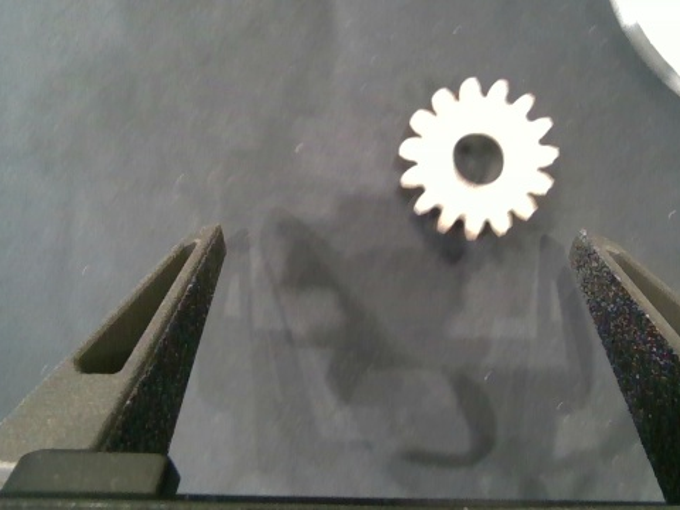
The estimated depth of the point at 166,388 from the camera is 8.9 centimeters.
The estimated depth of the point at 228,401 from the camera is 15.5 centimeters.
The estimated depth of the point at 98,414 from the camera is 7.0 centimeters.
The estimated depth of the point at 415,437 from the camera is 15.5 centimeters.
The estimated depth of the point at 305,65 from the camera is 14.6 centimeters.
